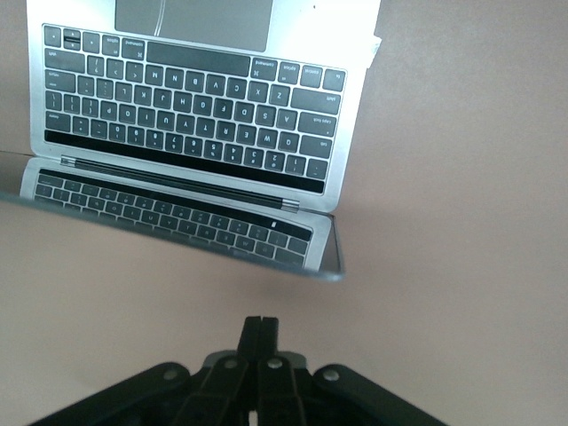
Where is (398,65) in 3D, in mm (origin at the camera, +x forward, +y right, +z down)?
(278, 91, -122)

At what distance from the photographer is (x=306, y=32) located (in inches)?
10.76

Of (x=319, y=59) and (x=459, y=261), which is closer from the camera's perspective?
(x=319, y=59)

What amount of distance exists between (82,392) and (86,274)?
15.4 cm

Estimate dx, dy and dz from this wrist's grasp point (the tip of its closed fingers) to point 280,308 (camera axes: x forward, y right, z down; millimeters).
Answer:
(179, 5, 34)

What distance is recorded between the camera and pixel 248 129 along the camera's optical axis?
0.297m

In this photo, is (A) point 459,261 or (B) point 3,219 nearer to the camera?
(A) point 459,261

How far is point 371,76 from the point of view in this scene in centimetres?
28.3

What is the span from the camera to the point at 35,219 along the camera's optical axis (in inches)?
14.09

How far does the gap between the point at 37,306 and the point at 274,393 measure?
0.400 m

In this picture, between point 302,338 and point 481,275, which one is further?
point 302,338

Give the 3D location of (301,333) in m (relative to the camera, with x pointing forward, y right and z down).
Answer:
(0.345, 0.015, 0.120)

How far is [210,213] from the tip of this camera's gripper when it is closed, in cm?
17.0

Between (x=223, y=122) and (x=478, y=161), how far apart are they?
0.220 m

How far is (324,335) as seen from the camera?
1.124ft

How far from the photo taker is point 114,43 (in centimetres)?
29.7

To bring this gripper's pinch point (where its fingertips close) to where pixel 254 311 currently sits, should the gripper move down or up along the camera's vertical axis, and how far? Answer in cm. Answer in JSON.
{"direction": "down", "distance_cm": 3.8}

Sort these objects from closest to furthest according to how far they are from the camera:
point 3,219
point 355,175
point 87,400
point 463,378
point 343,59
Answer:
point 87,400, point 343,59, point 355,175, point 463,378, point 3,219

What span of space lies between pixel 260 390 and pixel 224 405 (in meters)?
0.014

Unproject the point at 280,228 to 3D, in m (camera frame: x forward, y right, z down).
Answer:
(0.303, -0.005, 0.012)

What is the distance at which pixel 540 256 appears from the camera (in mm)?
297

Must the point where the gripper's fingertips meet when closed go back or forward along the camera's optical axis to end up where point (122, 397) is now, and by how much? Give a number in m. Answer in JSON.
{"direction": "back", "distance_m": 0.065}

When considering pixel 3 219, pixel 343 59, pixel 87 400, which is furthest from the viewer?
pixel 3 219

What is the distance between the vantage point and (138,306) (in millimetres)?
365

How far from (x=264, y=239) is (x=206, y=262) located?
8.1 cm

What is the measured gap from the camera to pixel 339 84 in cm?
27.9

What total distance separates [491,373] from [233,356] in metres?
0.315
